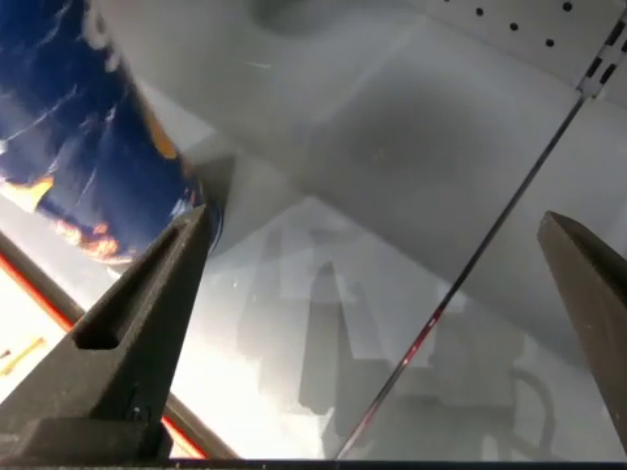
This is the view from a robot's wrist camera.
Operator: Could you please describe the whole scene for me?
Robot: The view looks onto a glossy grey-white metal shelf with a dark seam running across it and a perforated panel at the back. A shiny dark blue item with orange and white markings is at the upper left, and a red-edged strip runs along the shelf's front at the lower left. Two dark gripper jaws come in from the sides, and shadows fall across the shelf.
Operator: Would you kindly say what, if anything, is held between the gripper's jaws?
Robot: Nothing is held between them.
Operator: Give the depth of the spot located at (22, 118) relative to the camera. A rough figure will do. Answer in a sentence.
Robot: In camera coordinates, the spot located at (22, 118) has a depth of 13 cm.
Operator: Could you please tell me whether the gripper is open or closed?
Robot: It is open.
